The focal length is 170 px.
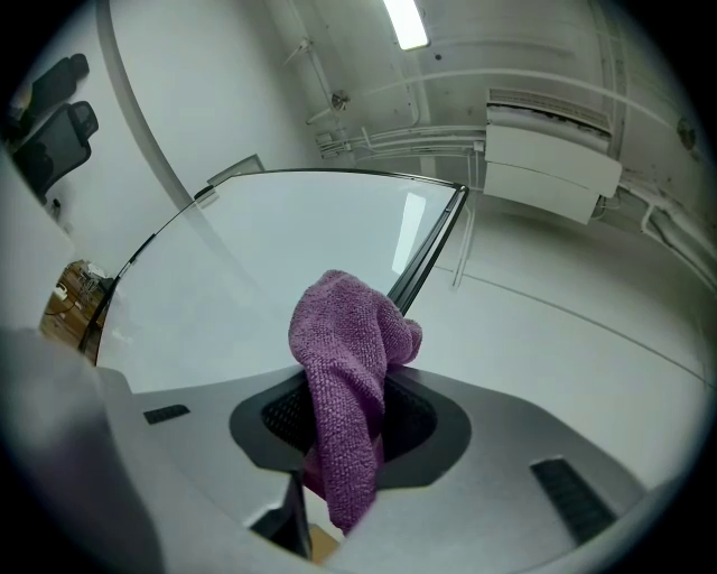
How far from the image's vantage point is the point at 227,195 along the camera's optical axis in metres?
0.504

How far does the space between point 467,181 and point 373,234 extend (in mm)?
1753

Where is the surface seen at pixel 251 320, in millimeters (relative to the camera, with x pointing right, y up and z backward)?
(-106, -39, -157)

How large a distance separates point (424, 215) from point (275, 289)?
0.680 ft

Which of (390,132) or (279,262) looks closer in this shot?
(279,262)

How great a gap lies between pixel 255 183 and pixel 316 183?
31.2 centimetres

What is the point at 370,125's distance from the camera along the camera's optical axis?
1406 millimetres

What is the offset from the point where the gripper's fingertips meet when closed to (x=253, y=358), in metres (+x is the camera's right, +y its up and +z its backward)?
(-0.082, -0.015, -0.024)

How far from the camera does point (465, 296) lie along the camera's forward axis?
80.6 cm

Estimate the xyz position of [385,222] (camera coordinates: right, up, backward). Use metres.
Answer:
(0.042, 0.078, -0.212)

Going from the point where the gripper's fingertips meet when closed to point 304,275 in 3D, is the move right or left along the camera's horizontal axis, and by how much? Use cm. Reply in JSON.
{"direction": "left", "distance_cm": 4.8}

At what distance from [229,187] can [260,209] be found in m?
0.513

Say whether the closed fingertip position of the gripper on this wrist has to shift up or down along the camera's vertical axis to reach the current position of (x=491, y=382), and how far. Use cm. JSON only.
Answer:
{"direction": "down", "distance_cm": 36.3}

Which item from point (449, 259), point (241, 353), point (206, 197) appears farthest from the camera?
point (449, 259)

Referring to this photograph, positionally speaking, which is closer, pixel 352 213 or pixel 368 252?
pixel 368 252

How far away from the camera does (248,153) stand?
4.116 feet

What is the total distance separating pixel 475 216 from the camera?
119.0 centimetres

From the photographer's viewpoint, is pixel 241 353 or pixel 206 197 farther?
pixel 206 197

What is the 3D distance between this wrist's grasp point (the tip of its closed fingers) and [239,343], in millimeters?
112

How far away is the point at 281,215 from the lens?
28.5cm

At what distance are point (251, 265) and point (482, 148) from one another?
5.625 ft

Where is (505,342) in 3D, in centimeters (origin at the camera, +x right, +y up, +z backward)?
(69.0, -27.3, -59.4)

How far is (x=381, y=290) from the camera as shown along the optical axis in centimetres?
14.9

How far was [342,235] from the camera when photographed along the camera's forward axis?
8.34 inches

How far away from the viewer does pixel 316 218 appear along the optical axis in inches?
9.96

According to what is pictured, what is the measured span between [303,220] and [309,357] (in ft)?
0.780

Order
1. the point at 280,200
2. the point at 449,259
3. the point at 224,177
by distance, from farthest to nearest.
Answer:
the point at 224,177
the point at 449,259
the point at 280,200
